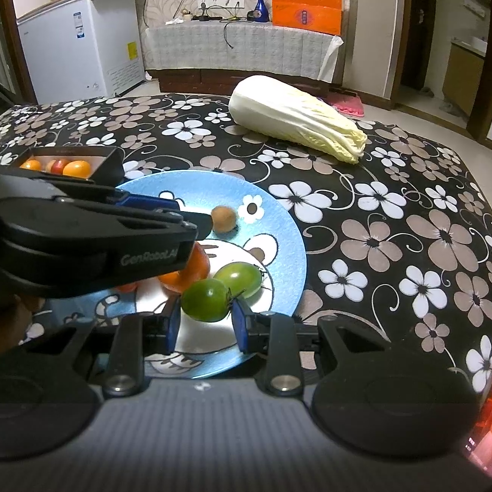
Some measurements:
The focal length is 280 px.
Query: If the napa cabbage and the green tomato at 205,300 were each laid flat in a case, which would need the shorter case, the napa cabbage or the green tomato at 205,300?
Result: The green tomato
Query: Which is less likely to get stuck when fed through a small hole, the napa cabbage or the green tomato at 205,300?
Result: The green tomato
Query: Does reaching the green tomato at 205,300 with the camera take a longer move than reaching the napa cabbage?
Result: No
Query: Suppose the lens is sharp at the distance of the napa cabbage. Is the green tomato at 205,300 blurry from being behind the focus or in front of the focus?
Result: In front of the focus
Query: What sign is the black box at 101,167's horizontal offset from centre if leftward counts as positive, positive or negative?
Result: Positive
Query: From the camera's view, which of the two is not the leftmost: the napa cabbage or the green tomato at 205,300?
Result: The napa cabbage
